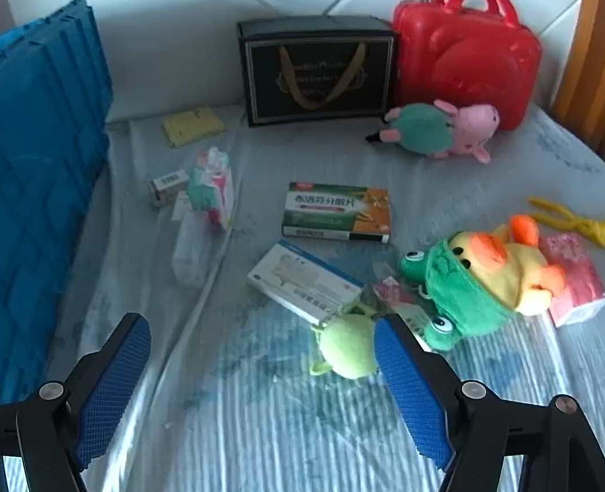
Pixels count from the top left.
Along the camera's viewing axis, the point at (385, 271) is 432 millimeters out.
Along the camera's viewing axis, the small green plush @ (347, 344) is 320 millimeters out.
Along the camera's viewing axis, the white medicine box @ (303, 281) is 402 millimeters out.
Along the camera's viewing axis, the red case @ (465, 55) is 497 millimeters out.
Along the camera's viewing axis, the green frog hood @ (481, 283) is 322 millimeters out.
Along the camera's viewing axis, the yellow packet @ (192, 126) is 620 millimeters out.
